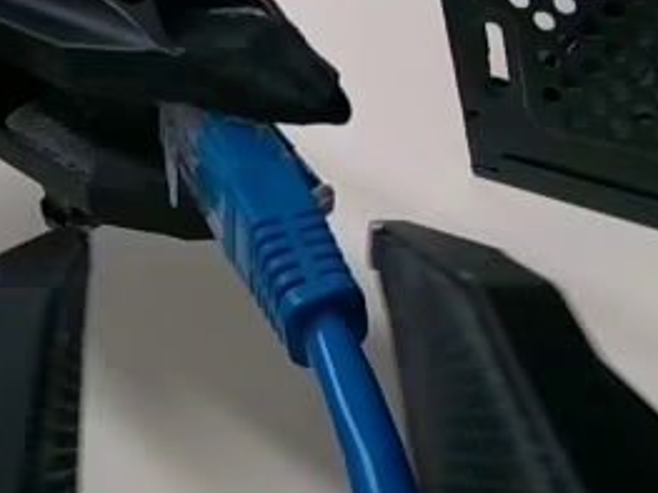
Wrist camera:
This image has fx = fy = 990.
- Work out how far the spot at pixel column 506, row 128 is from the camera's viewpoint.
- 0.257 meters
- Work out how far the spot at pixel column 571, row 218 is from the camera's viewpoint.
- 0.257 meters
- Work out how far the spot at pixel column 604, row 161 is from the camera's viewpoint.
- 0.247 meters
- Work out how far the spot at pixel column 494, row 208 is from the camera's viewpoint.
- 0.264 meters
